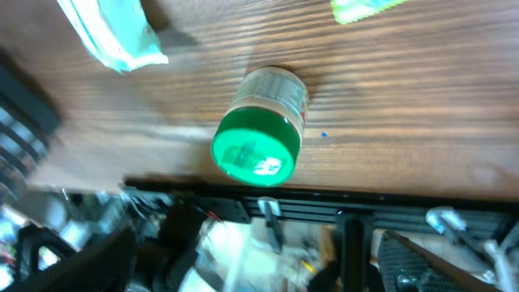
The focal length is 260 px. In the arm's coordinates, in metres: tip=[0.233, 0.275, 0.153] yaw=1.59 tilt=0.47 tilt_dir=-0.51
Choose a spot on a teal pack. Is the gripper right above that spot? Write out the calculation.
Teal pack: at (345, 15)
Going straight down, the gripper lands at: (311, 37)
Offset right in the picture ≈ 0.019 m
Offset up in the picture ≈ 0.030 m
Picture right, in the arm's axes = (cos(yaw), sin(yaw)) = (cos(1.59), sin(1.59)) = (-0.019, 1.000)
Picture up, in the arm's axes = (-sin(yaw), cos(yaw)) = (-1.000, -0.019)
Move = offset right × picture right + offset up × picture up = 0.019 × (-0.019, 1.000) + 0.030 × (-1.000, -0.019) = (-0.030, 0.018) m
New position = tip + move = (0.233, 0.275) + (-0.030, 0.018) = (0.203, 0.293) m
Distance to move = √((-0.030)² + 0.018²) = 0.035 m
Lined up (within 0.02 m)? 0.035 ≥ 0.02, so no
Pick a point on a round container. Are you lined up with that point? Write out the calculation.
Round container: at (258, 137)
Going straight down, the gripper lands at: (311, 37)
Offset right in the picture ≈ -0.022 m
Offset up in the picture ≈ -0.036 m
Picture right, in the arm's axes = (cos(yaw), sin(yaw)) = (cos(1.59), sin(1.59)) = (-0.019, 1.000)
Picture up, in the arm's axes = (-sin(yaw), cos(yaw)) = (-1.000, -0.019)
Move = offset right × picture right + offset up × picture up = -0.022 × (-0.019, 1.000) + (-0.036) × (-1.000, -0.019) = (0.036, -0.021) m
New position = tip + move = (0.233, 0.275) + (0.036, -0.021) = (0.269, 0.254) m
Distance to move = √(0.036² + (-0.021)²) = 0.042 m
Lined up (within 0.02 m)? 0.042 ≥ 0.02, so no
